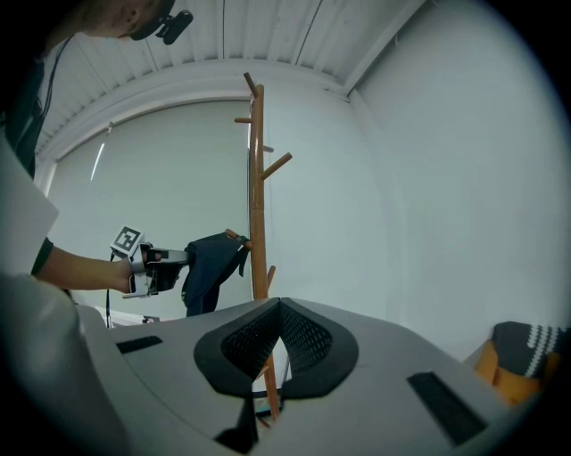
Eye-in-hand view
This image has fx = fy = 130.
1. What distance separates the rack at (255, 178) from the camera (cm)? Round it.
Seen from the camera, the rack at (255, 178) lies at a depth of 30 centimetres.
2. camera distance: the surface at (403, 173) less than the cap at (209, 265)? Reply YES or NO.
NO
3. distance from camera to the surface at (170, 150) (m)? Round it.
The camera sees the surface at (170, 150) at a depth of 0.75 metres.
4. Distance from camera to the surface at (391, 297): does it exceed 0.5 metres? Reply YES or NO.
YES
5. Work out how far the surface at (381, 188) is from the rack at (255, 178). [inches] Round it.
The distance separating the surface at (381, 188) and the rack at (255, 178) is roughly 39 inches.
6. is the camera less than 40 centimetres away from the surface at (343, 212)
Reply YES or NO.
NO
